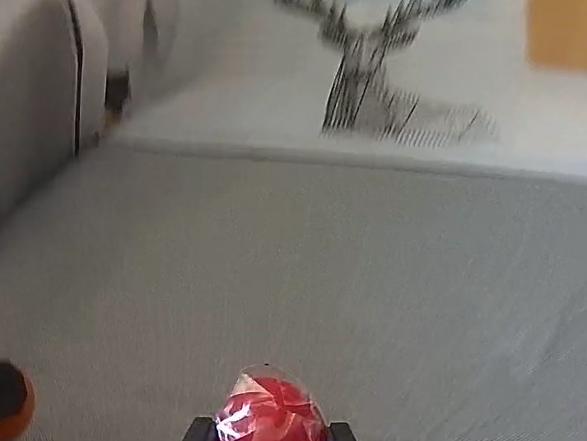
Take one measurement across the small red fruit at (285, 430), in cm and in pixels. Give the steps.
True size: about 2.4 cm
Edges: (217, 435), (327, 428)
Size in pixels = sqrt((327 - 217)^2 + (435 - 428)^2) = 110 px
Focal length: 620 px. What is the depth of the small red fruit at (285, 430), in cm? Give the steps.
Depth = focal length * true size / size in pixels = 620 * 2.4 / 110 = 13.5 cm
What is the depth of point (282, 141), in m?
0.41
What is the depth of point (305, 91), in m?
0.45
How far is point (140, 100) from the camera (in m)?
0.48
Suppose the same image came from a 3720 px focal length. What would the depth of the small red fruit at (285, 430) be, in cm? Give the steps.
Depth = focal length * true size / size in pixels = 3720 * 2.4 / 110 = 81.2 cm
